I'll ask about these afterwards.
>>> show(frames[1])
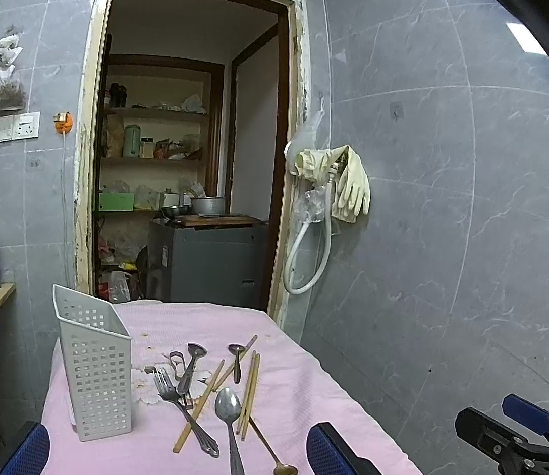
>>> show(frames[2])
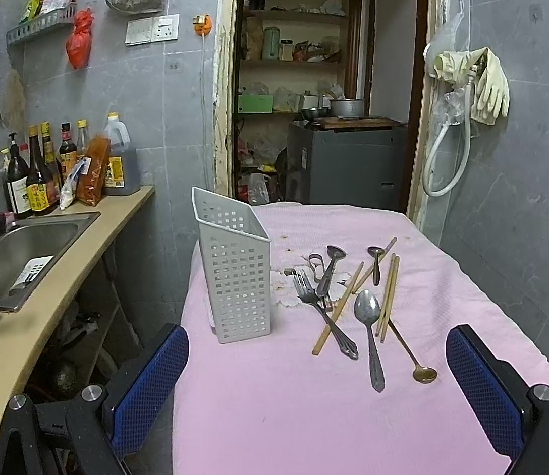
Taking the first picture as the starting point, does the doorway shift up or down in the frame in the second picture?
up
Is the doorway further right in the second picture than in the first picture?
yes
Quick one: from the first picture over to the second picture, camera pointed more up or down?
down
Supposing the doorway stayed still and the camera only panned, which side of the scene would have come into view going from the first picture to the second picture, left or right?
left
